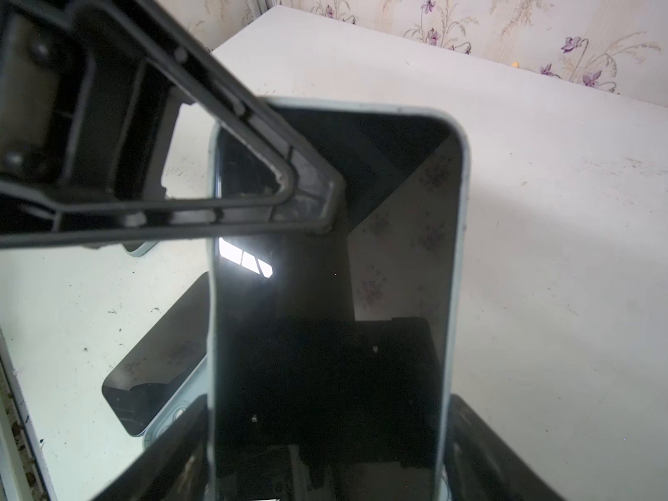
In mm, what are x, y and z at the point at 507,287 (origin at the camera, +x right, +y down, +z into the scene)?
(163, 33, 272)

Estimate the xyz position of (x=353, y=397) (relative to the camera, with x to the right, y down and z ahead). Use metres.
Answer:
(0.006, 0.043, 0.088)

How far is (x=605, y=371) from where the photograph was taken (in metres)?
0.232

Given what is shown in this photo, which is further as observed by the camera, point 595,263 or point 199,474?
point 595,263

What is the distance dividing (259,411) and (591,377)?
273 mm

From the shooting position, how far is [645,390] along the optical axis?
223 millimetres

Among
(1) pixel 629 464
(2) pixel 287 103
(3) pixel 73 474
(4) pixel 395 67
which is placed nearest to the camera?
(2) pixel 287 103

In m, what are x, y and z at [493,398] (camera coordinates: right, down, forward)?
(0.128, 0.112, 0.233)

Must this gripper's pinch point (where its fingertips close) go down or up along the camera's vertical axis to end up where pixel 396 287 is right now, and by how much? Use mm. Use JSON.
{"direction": "up", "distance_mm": 39}

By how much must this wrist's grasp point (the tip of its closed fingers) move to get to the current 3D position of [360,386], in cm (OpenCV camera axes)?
(1.3, -1.0, -0.6)

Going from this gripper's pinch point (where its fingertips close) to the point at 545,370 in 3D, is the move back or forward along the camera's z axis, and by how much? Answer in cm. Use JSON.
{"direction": "forward", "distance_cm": 14.2}

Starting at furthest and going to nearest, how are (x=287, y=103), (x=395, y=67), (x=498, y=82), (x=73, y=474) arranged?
(x=395, y=67) > (x=498, y=82) > (x=73, y=474) > (x=287, y=103)

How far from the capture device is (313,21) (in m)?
0.576

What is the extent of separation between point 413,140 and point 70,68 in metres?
0.083

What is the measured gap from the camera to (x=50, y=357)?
301 millimetres

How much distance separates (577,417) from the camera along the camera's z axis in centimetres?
22.0

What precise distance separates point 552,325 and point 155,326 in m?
0.382

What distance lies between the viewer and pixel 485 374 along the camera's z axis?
24.1 centimetres

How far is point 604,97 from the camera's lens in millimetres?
369

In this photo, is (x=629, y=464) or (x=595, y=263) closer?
(x=629, y=464)

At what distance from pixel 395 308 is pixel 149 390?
0.930ft

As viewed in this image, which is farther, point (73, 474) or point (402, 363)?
point (73, 474)

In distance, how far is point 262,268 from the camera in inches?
3.25

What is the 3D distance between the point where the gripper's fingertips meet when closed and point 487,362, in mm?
206

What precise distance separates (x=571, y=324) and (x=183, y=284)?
0.386 meters

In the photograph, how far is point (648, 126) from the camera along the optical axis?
0.340 meters

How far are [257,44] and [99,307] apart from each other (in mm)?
527
